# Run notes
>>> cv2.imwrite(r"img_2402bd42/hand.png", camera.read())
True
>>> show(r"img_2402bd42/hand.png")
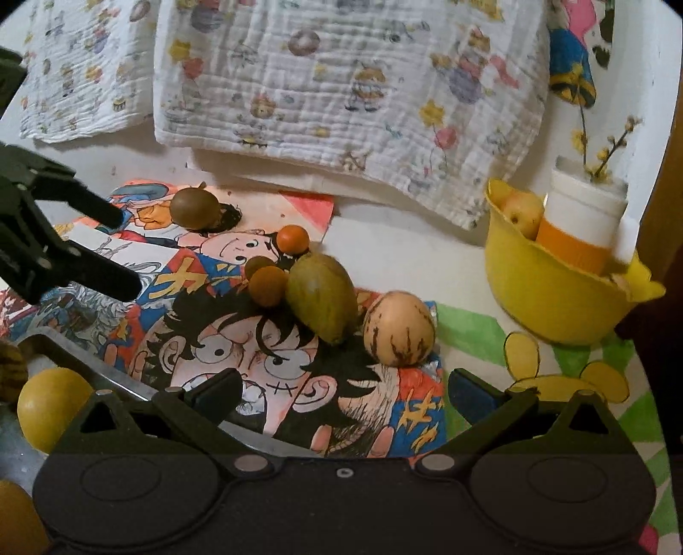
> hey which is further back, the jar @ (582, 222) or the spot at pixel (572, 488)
jar @ (582, 222)
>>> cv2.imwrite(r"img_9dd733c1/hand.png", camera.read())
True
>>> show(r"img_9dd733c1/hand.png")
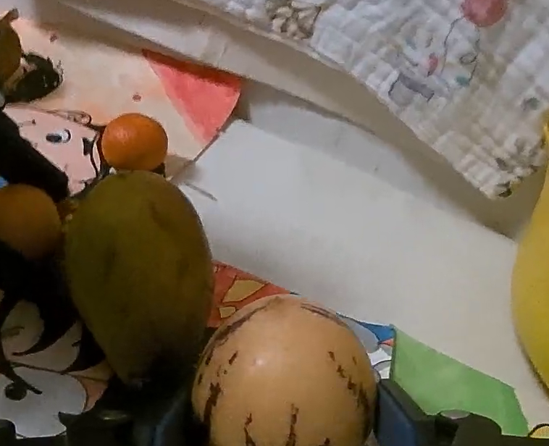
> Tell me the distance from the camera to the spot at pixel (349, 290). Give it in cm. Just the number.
25.3
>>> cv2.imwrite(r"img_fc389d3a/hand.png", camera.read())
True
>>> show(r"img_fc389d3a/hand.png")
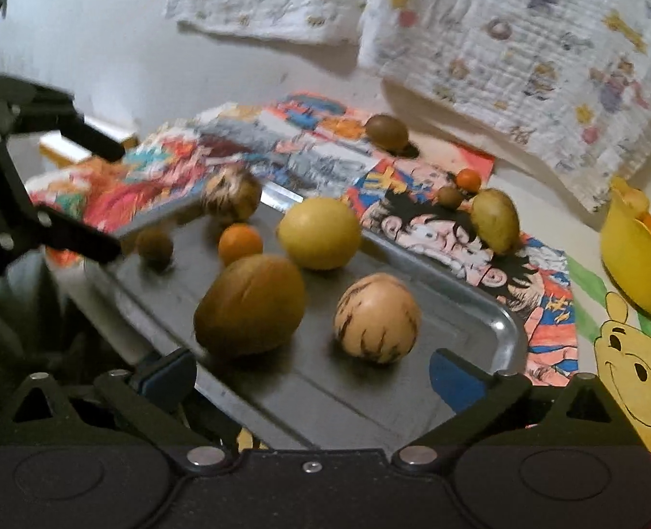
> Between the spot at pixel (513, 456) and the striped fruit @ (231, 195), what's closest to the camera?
spot at pixel (513, 456)
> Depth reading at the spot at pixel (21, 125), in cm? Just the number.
15.1
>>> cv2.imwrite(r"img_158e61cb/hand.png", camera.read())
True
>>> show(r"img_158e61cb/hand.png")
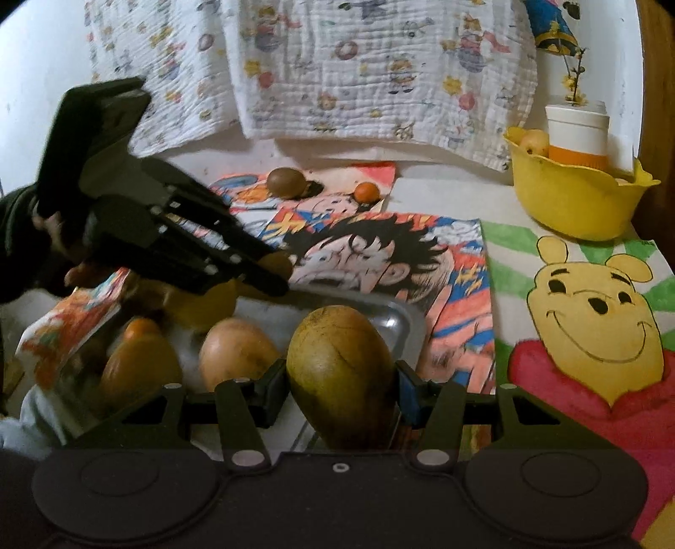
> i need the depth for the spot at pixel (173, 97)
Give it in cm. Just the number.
50.0
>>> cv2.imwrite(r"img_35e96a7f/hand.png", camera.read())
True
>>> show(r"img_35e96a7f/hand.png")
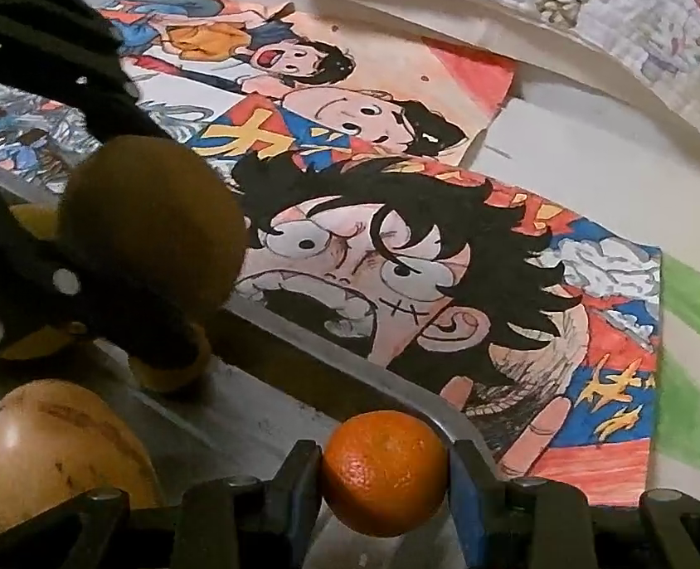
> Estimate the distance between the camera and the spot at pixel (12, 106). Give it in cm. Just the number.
34.4
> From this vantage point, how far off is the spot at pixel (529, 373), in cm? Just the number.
24.0
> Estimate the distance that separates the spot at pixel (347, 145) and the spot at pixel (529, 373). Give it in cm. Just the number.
18.2
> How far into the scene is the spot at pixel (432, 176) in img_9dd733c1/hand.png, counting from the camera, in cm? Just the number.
34.5
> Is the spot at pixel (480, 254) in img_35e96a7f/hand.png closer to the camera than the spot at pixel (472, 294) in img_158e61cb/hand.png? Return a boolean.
false
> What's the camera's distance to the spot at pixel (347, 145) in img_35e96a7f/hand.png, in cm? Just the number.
35.8
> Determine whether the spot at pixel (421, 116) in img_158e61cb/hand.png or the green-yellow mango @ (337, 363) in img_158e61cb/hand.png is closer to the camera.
green-yellow mango @ (337, 363) in img_158e61cb/hand.png
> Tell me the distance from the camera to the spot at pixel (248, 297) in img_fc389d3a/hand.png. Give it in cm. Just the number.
18.3
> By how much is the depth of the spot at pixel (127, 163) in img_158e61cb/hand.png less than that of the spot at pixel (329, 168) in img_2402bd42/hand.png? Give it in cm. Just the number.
18.5
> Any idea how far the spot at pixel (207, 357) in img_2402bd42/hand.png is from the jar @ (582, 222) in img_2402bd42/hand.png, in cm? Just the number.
32.5
